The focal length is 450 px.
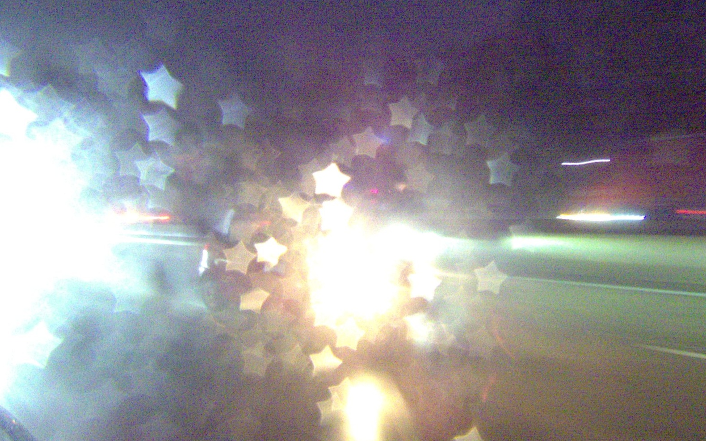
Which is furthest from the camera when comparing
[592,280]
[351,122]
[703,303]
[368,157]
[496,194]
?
[351,122]

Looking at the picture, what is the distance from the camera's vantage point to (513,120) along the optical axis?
55198mm

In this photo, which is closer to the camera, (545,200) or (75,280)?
(75,280)

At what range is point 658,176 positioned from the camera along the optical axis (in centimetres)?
1900

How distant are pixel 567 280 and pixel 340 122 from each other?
188ft

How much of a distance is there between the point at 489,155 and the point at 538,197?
6773 millimetres

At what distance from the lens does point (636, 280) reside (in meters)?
9.08

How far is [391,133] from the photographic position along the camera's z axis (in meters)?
63.1

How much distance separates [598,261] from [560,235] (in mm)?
1005

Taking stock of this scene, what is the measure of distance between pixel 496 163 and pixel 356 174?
17812 mm

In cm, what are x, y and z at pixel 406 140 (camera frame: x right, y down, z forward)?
(820, -1187, 6745)

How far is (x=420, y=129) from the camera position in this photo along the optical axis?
196 ft

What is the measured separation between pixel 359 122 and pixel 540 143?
28.1 metres

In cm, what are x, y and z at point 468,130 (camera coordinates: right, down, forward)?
(1566, -1195, 5975)

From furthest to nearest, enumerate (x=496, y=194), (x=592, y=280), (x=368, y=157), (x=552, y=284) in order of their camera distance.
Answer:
(x=368, y=157) > (x=496, y=194) > (x=552, y=284) > (x=592, y=280)

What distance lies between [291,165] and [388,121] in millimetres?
20889

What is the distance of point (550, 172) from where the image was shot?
40447mm

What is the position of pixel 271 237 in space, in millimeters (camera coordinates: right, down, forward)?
(-1408, 284, 7824)

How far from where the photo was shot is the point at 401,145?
189 ft

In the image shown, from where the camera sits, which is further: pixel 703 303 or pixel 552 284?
pixel 552 284

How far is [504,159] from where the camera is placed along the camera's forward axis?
42219 millimetres

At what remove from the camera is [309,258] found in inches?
277
